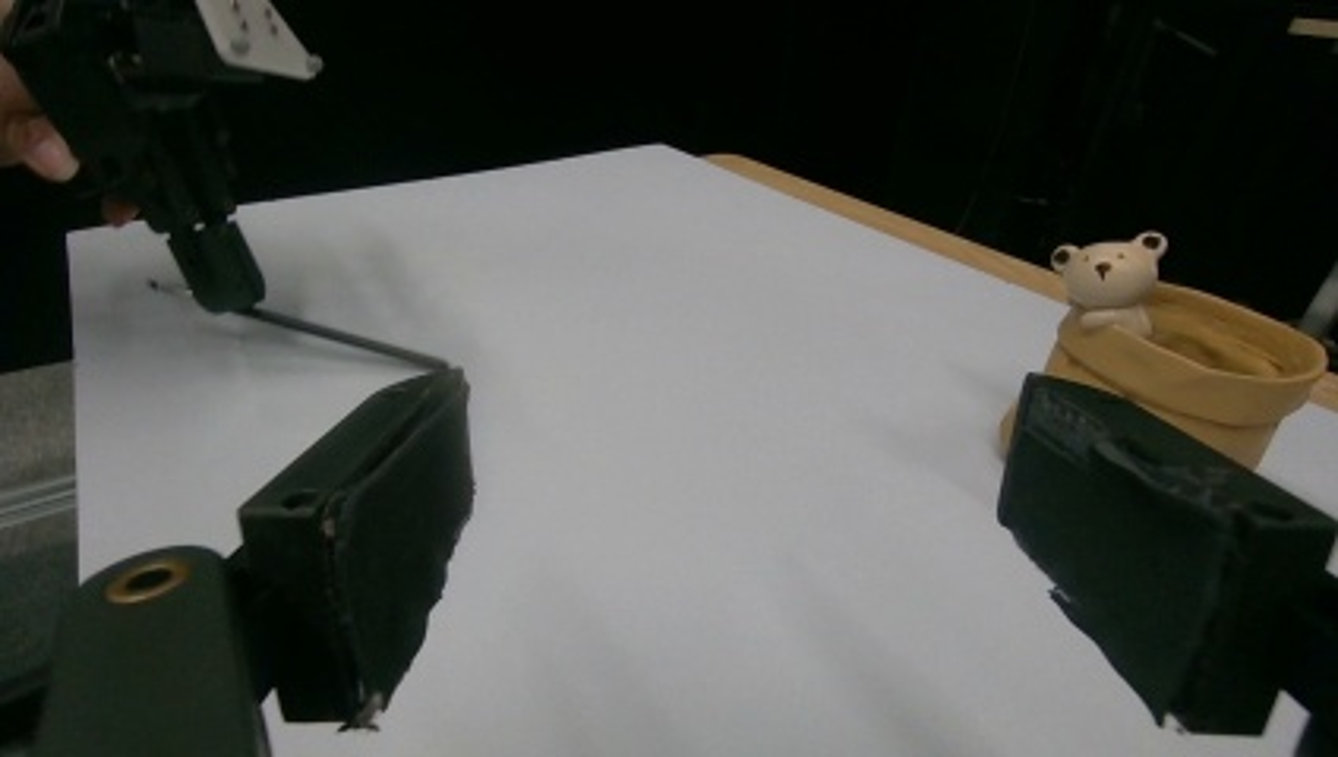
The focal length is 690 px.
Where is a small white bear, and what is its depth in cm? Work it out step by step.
Pixel: (1109, 269)
Endpoints: (1097, 325), (1110, 244)
Size in the image = √((1110 − 1097)² + (325 − 244)²) = 82 px
Actual size ≈ 2.9 cm
Depth = focal length × actual size / size in the image = 690 × 2.9 / 82 = 24.4 cm
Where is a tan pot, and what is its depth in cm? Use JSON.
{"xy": [1257, 354], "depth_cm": 25.7}
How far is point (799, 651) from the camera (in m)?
0.216
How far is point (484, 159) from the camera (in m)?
1.201
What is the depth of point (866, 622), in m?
0.226
